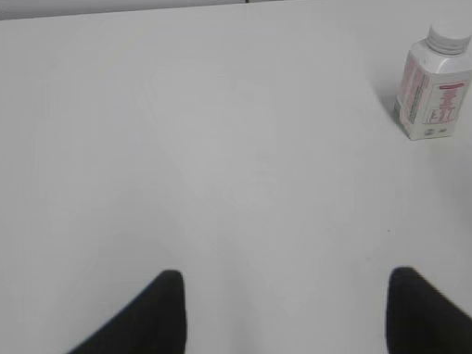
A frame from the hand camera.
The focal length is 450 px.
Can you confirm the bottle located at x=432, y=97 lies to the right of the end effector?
yes
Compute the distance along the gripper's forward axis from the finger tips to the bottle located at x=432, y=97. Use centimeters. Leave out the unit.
33.1
